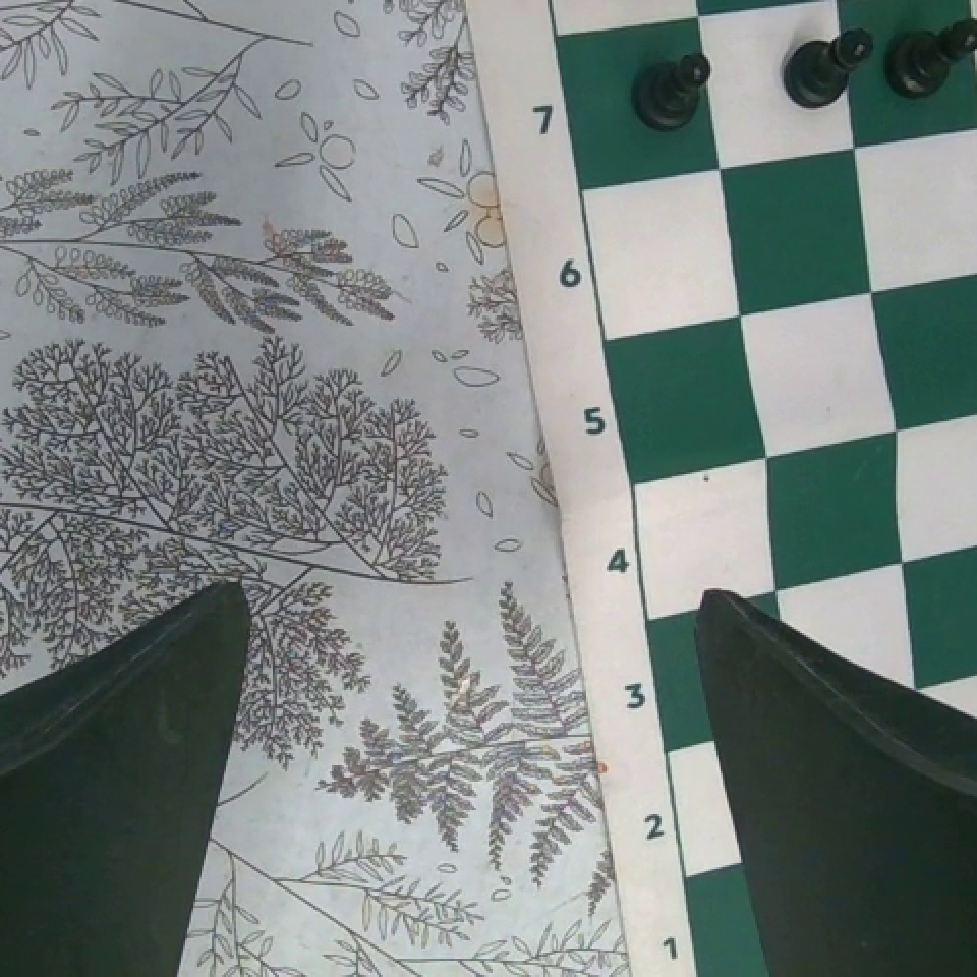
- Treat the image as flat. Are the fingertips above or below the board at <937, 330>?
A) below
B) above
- A)
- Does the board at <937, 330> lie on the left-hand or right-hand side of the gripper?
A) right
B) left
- A)
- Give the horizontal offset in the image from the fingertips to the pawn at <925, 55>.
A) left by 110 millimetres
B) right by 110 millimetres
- B)
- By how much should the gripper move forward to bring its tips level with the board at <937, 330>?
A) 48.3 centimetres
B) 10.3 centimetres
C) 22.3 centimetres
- B)
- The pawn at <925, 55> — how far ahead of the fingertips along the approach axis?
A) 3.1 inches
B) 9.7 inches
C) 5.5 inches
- C)
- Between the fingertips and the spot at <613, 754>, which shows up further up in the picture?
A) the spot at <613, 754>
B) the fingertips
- B)
